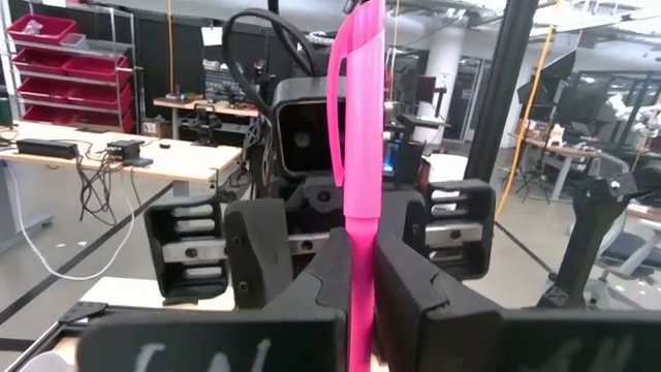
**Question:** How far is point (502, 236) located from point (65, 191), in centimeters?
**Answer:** 441.7 cm or so.

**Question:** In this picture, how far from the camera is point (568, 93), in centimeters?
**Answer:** Approximately 469.8 cm.

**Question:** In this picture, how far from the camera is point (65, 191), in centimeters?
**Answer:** I'd say 316.7 cm.

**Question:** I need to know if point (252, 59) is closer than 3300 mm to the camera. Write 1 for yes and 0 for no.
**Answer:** 0

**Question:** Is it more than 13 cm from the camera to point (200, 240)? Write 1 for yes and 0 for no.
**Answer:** 1

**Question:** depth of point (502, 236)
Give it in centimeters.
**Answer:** That's 355.7 cm.

